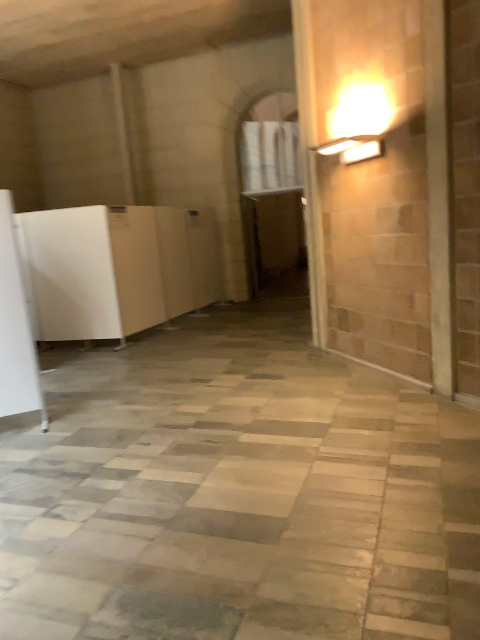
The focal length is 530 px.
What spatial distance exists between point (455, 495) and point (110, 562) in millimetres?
1799

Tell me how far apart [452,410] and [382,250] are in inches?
59.4

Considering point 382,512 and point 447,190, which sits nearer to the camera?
point 382,512

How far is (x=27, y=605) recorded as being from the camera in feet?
7.30

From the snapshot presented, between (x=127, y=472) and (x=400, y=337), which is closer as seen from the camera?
(x=127, y=472)

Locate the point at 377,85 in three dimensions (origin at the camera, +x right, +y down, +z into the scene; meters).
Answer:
(1.14, -1.95, 4.46)

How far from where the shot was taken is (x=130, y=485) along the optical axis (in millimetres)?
3209

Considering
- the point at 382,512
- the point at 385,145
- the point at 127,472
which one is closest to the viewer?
the point at 382,512

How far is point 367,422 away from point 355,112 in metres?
2.69

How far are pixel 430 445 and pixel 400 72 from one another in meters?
2.89

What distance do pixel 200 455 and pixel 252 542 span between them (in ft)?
3.51

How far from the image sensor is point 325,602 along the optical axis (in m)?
2.12

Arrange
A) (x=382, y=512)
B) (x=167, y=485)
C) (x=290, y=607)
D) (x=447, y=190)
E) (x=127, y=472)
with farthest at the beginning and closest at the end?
(x=447, y=190) > (x=127, y=472) > (x=167, y=485) > (x=382, y=512) > (x=290, y=607)

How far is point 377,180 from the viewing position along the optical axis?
4.64 metres

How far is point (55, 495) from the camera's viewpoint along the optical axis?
316cm

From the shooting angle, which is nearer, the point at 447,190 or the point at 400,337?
the point at 447,190

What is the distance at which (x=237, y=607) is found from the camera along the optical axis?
2.12 meters

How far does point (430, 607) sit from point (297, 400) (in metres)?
2.49

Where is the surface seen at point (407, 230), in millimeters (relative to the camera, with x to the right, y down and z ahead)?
(1378, -729, 4398)

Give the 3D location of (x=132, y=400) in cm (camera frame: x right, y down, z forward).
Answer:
(-97, 73, 477)

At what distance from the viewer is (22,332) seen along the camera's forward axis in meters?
4.31

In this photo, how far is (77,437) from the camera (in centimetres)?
402

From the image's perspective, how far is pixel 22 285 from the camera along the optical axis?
14.4 ft
